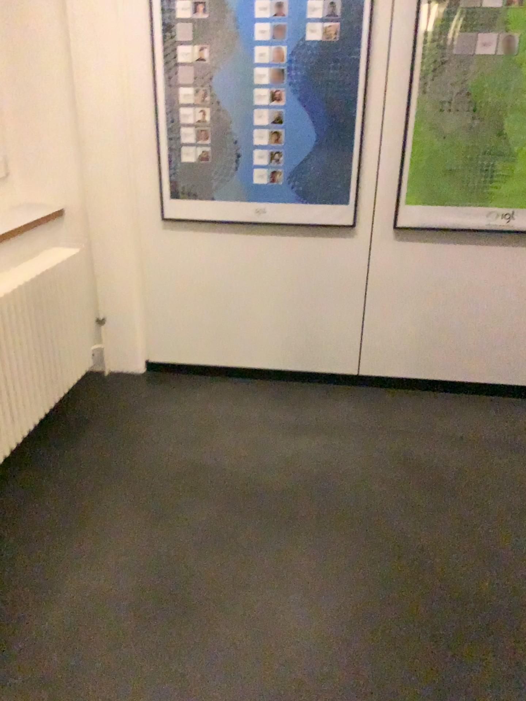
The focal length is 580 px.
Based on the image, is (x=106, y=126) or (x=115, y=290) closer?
(x=106, y=126)

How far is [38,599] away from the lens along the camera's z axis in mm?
1735

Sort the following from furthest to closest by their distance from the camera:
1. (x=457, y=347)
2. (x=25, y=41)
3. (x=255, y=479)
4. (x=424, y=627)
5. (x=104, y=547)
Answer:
(x=457, y=347), (x=25, y=41), (x=255, y=479), (x=104, y=547), (x=424, y=627)

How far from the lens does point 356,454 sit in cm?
245

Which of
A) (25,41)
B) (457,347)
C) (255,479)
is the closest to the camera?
(255,479)

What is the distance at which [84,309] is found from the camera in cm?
283

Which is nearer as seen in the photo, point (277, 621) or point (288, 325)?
point (277, 621)

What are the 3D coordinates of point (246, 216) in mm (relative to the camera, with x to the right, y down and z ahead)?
(-73, -599, 2758)

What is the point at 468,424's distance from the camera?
2701 millimetres

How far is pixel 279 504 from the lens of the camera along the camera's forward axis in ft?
7.06

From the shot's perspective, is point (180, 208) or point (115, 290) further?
point (115, 290)

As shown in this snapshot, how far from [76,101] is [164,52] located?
465 mm

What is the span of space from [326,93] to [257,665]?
2.16 metres

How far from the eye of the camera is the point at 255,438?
256cm

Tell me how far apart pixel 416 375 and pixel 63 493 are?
1.79 meters

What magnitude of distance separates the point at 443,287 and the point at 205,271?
1165 millimetres

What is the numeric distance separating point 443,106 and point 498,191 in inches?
17.3

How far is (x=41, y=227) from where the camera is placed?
2648 millimetres

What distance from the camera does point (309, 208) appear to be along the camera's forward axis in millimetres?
2701

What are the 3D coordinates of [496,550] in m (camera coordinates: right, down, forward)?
(0.78, 0.69, 1.95)

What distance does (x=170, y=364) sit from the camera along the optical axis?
3139 mm

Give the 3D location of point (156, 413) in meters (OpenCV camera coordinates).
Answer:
(-0.50, 0.33, 2.74)

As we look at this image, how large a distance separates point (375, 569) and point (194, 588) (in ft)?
1.88
